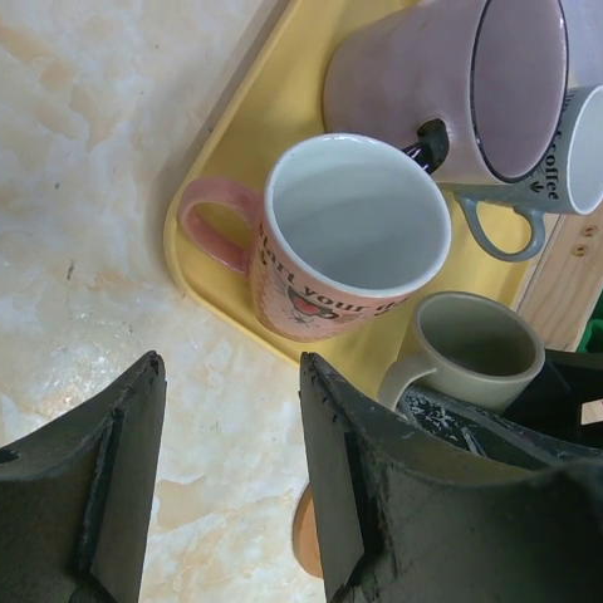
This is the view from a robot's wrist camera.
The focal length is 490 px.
Q: As the camera sees it, are both 'the gripper isn't left of the pink cup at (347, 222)' and 'the pink cup isn't right of the gripper' true? Format: JSON
A: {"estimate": "no"}
Q: Which way should the gripper move sideways to bump into the pink cup, right or left, from the camera's view? Format: JSON
A: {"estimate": "right"}
